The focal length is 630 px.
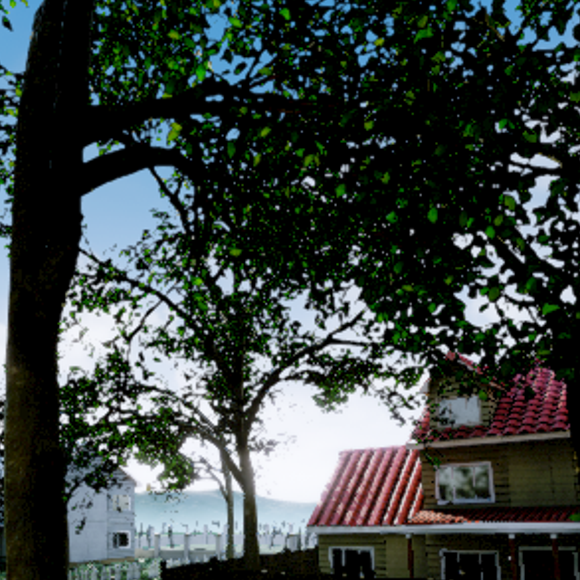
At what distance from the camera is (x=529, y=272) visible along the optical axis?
563cm

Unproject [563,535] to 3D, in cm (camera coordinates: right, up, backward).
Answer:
(873, -794, -1994)

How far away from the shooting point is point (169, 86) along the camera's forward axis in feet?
21.6

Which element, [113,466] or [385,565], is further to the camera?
[113,466]

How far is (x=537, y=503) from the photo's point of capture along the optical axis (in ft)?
67.7

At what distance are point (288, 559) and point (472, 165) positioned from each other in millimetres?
25697

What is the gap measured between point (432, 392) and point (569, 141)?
30.7 feet

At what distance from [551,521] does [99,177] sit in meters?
16.3

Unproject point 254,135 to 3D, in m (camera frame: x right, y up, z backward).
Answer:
(-0.37, 1.40, -6.54)

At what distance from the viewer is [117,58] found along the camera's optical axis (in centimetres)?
1752

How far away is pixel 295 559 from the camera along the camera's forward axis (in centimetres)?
2929

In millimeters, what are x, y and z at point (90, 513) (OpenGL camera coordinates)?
(-15451, -17261, -45413)

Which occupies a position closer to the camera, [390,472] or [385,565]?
[385,565]

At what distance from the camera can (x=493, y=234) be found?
7.76m

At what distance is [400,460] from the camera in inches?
1055

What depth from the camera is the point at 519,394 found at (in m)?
23.4

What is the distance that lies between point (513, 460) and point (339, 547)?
26.0ft

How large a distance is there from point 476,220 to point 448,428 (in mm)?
16514

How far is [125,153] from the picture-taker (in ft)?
31.8

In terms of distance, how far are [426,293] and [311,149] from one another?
2552 mm
